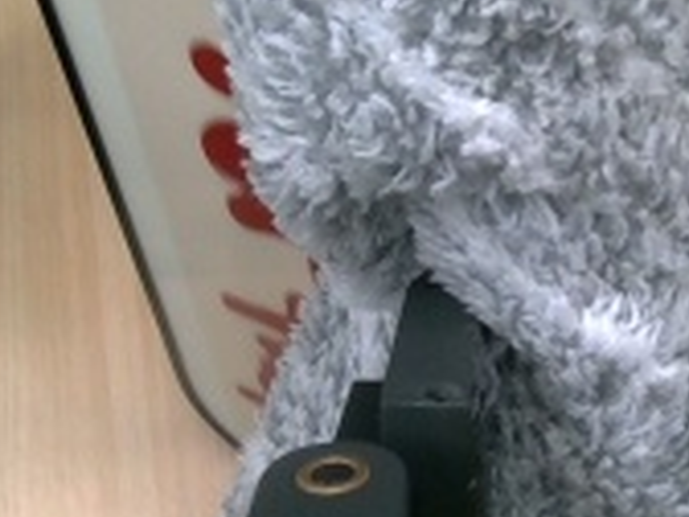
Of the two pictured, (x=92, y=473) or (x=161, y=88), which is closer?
(x=161, y=88)

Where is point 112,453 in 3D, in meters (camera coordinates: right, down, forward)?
(-0.065, 0.056, 0.272)

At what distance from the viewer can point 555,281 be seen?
8.4 cm

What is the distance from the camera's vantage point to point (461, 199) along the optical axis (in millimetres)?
87

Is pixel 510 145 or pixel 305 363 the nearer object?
pixel 510 145

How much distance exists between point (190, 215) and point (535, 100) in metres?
0.125

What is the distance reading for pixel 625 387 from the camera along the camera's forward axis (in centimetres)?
8.0

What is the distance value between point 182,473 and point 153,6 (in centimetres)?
14.4

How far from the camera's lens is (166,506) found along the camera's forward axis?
25.8 cm

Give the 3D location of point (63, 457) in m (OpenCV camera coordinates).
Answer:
(-0.080, 0.058, 0.276)

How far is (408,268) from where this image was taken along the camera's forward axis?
0.318ft

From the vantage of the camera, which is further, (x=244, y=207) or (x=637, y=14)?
(x=244, y=207)

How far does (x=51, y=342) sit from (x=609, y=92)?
252mm

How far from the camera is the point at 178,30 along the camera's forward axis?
0.162 meters

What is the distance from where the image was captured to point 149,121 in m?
0.184

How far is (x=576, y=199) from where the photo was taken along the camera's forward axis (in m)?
0.083

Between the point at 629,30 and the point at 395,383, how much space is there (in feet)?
0.127
